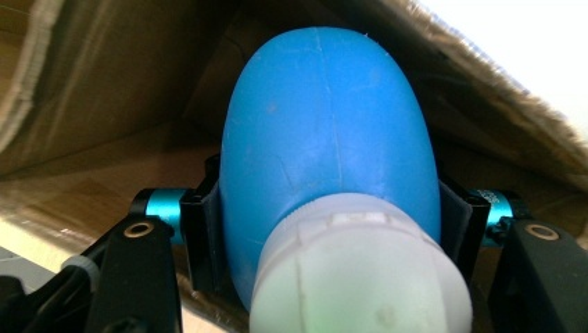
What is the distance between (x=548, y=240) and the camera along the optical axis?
0.226 ft

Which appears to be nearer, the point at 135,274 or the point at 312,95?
the point at 135,274

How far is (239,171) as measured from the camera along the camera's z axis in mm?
81

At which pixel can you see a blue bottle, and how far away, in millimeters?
(326, 125), 76 millimeters

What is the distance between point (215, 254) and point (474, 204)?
0.236 feet

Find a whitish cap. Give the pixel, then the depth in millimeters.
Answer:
(357,271), 51 millimeters

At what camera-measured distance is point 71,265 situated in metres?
0.068

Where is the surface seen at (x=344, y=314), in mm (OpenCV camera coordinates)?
(8, 24, 48)

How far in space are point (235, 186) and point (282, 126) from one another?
0.067 feet

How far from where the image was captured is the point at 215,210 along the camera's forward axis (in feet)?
0.279

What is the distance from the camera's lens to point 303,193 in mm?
72

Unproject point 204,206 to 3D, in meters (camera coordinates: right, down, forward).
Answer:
(-0.024, 0.011, 0.080)

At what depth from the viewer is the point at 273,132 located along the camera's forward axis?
3.09 inches

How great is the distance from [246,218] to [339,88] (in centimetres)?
4.2

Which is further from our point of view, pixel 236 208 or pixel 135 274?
pixel 236 208

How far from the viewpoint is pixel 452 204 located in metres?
0.086

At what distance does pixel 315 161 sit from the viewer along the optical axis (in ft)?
0.242
